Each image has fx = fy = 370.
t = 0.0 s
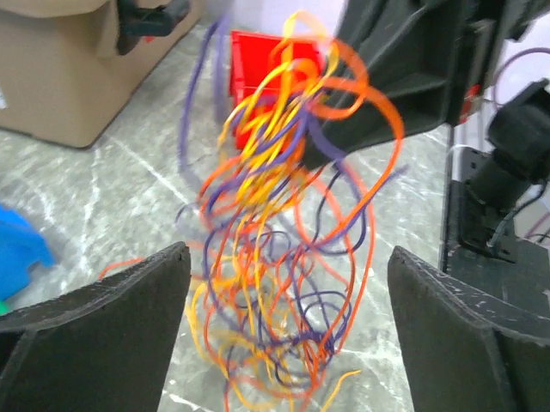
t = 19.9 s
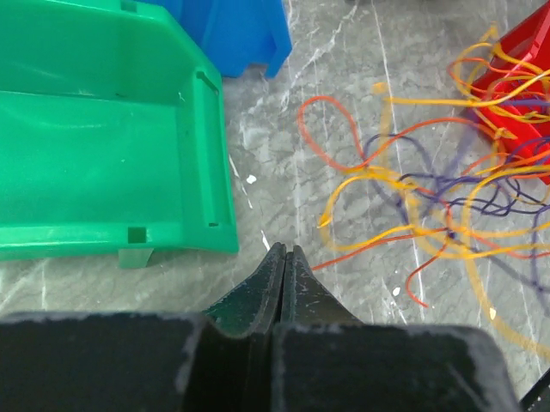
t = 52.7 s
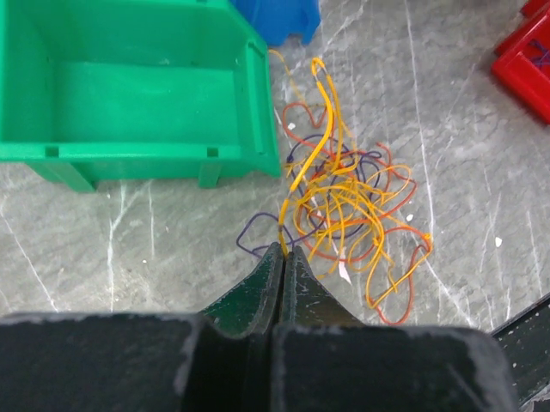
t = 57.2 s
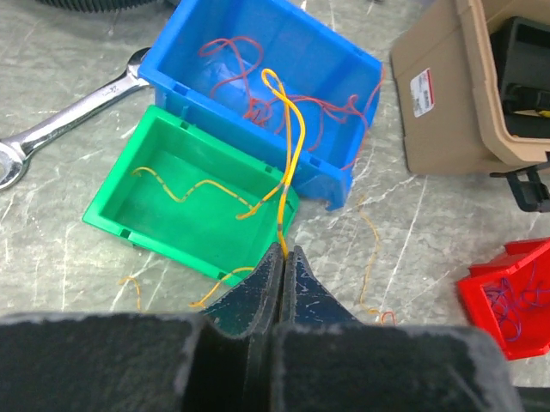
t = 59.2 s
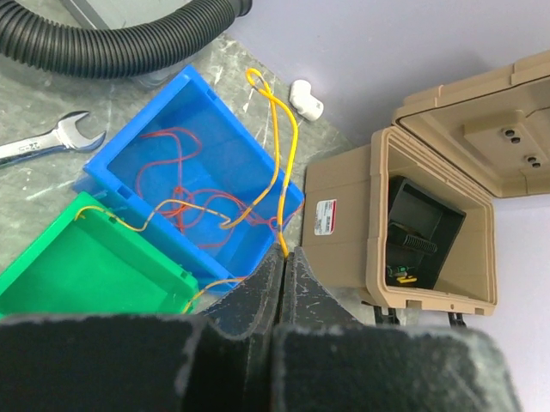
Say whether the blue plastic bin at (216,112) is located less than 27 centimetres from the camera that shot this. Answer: no
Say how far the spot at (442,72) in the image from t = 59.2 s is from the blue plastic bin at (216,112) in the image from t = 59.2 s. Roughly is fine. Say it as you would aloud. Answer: thirty-six centimetres
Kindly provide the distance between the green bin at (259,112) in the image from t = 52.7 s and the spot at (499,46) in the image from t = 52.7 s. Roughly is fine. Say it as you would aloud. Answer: thirty-two centimetres
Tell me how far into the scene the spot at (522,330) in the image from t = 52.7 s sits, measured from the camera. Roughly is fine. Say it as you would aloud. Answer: thirty-five centimetres
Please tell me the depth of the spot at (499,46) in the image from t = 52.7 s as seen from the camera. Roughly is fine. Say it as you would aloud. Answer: forty-one centimetres
